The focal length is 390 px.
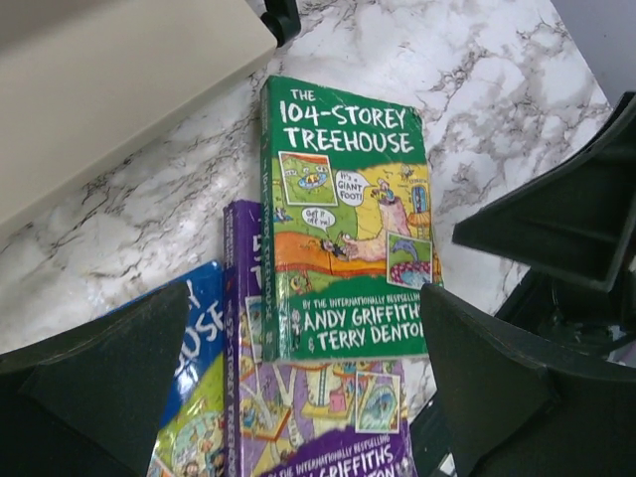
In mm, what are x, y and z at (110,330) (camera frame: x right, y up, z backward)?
(-52, -22, -96)

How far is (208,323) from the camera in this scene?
0.238m

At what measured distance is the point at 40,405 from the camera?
0.230 ft

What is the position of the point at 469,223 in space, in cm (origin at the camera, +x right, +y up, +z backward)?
(8.4, 1.1, -22.1)

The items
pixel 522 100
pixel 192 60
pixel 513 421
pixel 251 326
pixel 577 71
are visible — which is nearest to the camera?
pixel 513 421

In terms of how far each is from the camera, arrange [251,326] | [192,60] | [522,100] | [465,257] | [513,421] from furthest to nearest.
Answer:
[522,100] > [465,257] > [192,60] > [251,326] > [513,421]

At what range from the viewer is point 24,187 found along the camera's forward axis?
212mm

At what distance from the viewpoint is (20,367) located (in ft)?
0.234

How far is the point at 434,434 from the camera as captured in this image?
33.2 centimetres

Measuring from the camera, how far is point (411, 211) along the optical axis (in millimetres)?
295

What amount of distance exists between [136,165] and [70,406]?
215 mm

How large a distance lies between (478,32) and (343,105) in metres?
0.230

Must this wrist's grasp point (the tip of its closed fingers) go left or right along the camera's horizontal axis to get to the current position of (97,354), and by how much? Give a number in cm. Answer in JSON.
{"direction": "left", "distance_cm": 4.4}

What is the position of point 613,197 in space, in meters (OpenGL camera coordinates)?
(0.137, 0.022, -0.181)

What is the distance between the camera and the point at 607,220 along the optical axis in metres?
0.184

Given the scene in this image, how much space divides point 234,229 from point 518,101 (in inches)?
14.10

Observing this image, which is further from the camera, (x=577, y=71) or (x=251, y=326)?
(x=577, y=71)

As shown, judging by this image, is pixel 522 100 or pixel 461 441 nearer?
pixel 461 441

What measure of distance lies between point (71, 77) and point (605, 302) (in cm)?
45.0

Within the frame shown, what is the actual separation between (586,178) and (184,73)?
24.3 cm

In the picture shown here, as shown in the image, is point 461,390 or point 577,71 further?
point 577,71

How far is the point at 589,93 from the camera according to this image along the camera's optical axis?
19.11 inches

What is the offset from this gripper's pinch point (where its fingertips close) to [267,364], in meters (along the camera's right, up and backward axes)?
(-0.025, -0.053, -0.082)

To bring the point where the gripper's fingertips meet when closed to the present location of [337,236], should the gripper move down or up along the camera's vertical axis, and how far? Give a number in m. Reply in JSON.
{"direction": "up", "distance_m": 0.024}

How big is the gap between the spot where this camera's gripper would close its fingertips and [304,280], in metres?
0.086

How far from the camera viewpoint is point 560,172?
0.617ft

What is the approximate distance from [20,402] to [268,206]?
19.1cm
